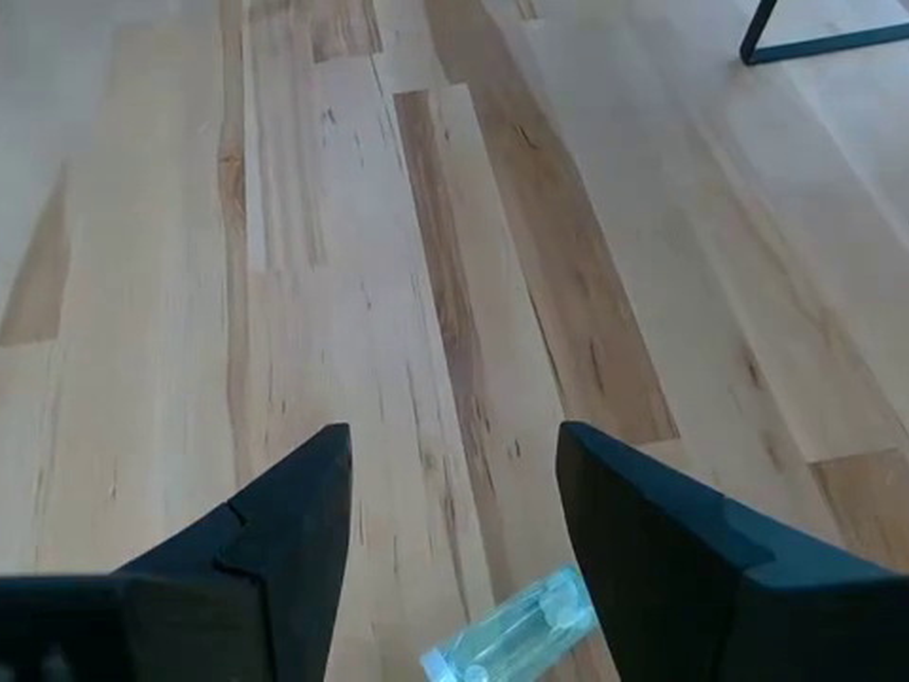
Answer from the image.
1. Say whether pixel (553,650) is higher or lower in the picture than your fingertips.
Lower
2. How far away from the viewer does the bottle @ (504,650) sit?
Roughly 20.4 centimeters
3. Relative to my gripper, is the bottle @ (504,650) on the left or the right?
Right
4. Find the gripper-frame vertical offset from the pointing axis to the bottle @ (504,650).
Down by 11.3 centimeters
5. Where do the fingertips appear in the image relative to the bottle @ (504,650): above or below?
Above
